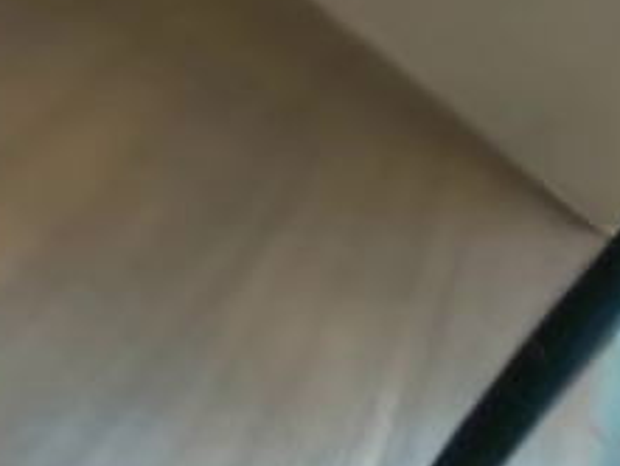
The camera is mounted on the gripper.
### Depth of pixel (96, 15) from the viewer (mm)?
657

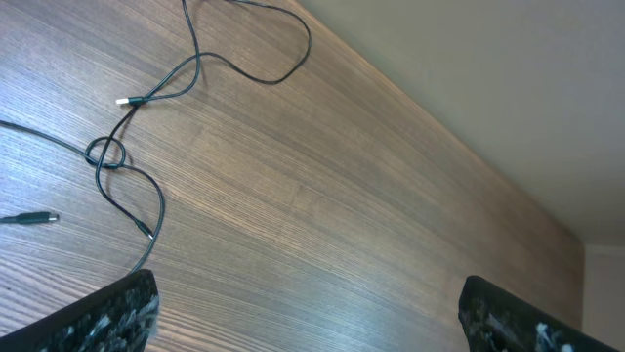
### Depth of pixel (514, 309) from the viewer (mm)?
72

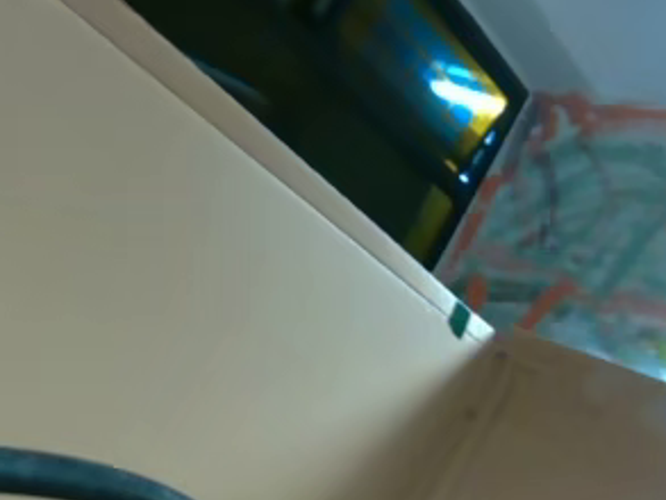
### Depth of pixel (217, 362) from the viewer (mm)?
767

